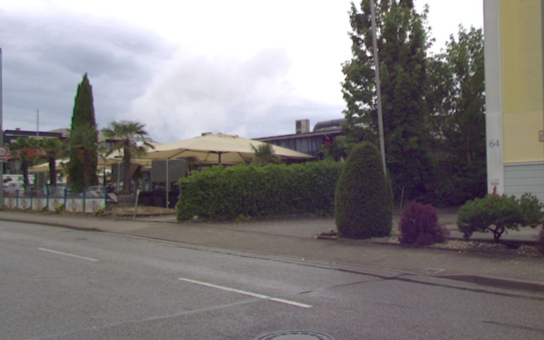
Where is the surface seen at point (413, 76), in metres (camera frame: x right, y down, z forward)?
(6.60, -4.24, 25.91)

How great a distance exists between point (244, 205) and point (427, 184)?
1215 centimetres

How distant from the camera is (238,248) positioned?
47.0ft

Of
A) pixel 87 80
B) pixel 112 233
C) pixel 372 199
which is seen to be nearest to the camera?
pixel 372 199

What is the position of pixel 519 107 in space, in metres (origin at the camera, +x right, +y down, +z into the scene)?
(10.17, -2.48, 22.36)

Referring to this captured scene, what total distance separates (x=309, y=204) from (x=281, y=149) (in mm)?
10094

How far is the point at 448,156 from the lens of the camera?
36507 mm

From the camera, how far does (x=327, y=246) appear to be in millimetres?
13852

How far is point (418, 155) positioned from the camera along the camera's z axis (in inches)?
1062

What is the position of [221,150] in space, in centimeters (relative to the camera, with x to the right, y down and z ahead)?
(-233, -90, 2764)

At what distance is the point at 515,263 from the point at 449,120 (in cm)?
2552

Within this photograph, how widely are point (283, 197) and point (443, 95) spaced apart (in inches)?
516

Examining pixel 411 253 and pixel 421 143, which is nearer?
pixel 411 253

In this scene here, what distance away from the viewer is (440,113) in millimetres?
31349

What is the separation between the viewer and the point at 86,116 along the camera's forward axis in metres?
30.0

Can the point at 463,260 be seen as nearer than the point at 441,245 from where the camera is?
Yes

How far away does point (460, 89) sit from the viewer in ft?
113

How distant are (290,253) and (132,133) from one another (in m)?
14.1

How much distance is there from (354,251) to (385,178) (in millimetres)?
2023

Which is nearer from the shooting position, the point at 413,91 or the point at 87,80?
the point at 413,91

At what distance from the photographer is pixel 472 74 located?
100 feet

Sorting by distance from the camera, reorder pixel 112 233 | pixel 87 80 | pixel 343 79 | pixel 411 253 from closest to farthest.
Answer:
1. pixel 411 253
2. pixel 112 233
3. pixel 343 79
4. pixel 87 80

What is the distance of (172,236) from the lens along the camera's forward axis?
1742 centimetres
